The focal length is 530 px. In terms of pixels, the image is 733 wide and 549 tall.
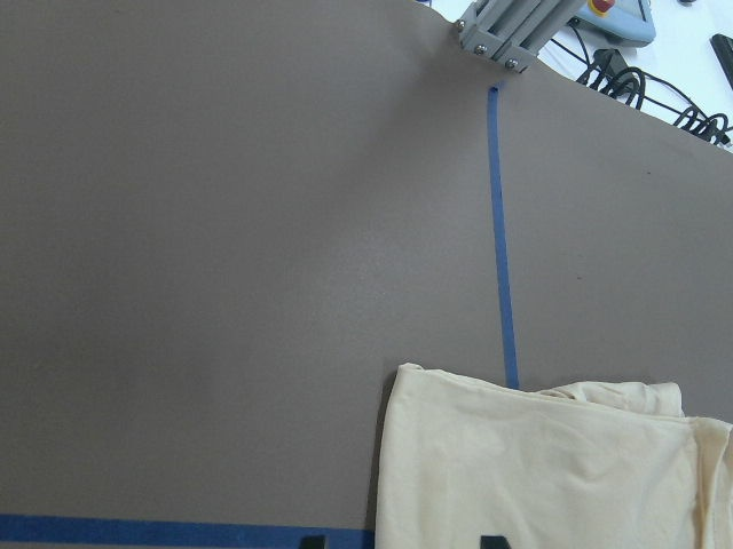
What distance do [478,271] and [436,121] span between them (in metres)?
0.12

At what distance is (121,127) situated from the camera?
0.967ft

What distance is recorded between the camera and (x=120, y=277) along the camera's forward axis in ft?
0.87

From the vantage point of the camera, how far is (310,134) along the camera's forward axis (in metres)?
0.35

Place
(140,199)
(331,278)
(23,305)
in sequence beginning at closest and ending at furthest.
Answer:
(23,305) → (140,199) → (331,278)

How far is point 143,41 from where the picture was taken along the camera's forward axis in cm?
32.1

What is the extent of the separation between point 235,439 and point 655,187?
448 mm

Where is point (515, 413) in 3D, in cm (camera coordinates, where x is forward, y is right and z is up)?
(33.0, 9.2, -8.4)

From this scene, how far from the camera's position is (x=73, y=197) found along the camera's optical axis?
0.27 m

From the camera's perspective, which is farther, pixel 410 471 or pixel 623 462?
pixel 623 462

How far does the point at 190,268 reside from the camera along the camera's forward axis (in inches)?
11.10

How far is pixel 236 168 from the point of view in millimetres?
316

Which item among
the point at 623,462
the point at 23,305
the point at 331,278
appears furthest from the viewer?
the point at 623,462

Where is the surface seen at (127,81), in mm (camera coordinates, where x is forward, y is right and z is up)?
(307, -138, 113)

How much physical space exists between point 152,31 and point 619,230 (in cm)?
38.5

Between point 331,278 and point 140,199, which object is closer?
point 140,199

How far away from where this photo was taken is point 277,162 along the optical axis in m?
0.33

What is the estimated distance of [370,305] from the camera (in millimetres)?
320

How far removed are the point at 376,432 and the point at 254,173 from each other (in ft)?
0.55

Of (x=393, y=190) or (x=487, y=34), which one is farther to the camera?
(x=487, y=34)

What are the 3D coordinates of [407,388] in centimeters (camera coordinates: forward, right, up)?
(30.5, 2.3, -6.3)

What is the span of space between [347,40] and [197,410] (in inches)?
11.29

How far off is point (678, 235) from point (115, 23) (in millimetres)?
484
